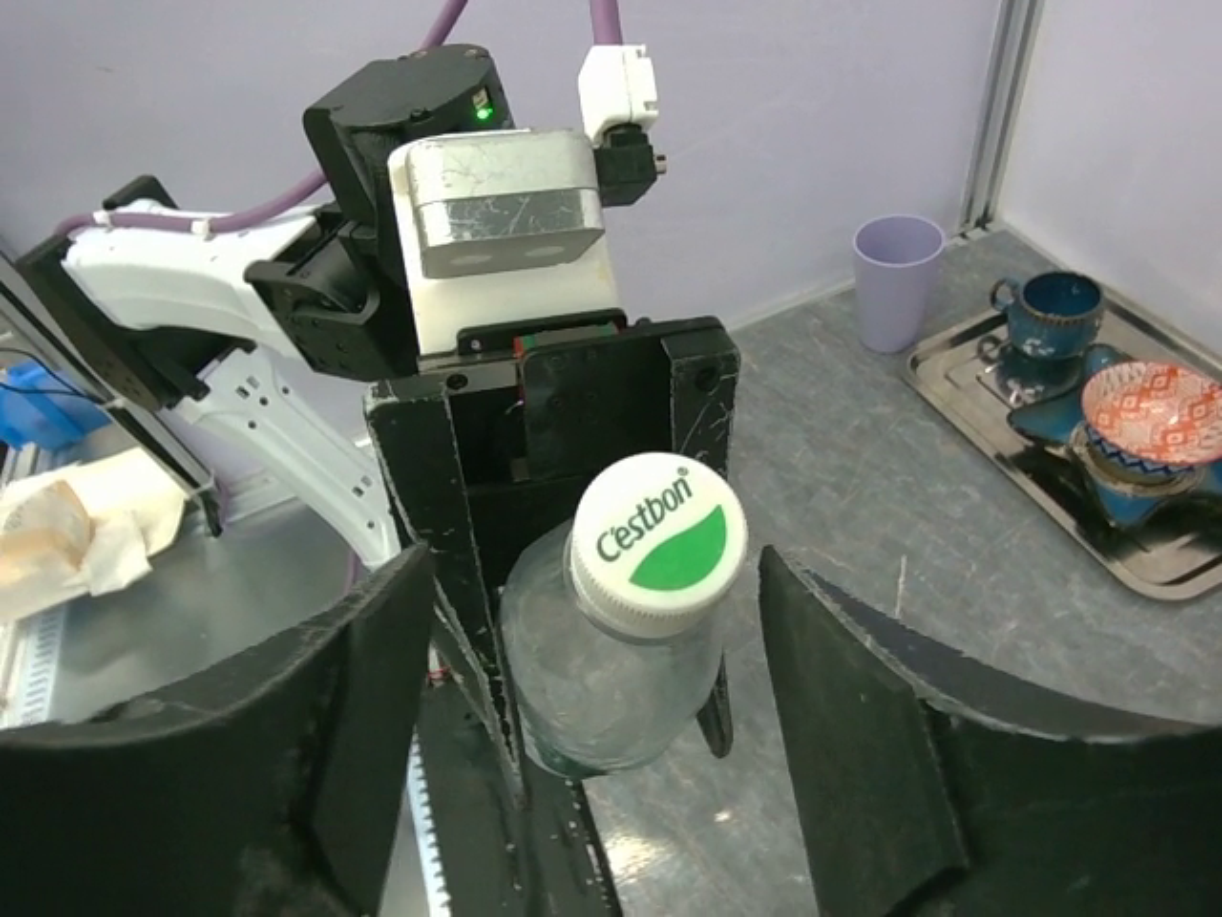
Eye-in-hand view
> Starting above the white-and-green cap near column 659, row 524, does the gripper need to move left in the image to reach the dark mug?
no
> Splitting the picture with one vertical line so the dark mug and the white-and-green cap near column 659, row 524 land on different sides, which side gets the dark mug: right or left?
right
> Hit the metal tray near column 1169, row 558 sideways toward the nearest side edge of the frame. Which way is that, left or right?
right
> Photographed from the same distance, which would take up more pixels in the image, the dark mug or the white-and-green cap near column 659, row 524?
the dark mug
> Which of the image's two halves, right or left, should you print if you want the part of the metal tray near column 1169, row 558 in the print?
right
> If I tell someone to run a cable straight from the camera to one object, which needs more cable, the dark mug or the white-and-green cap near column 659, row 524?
the dark mug
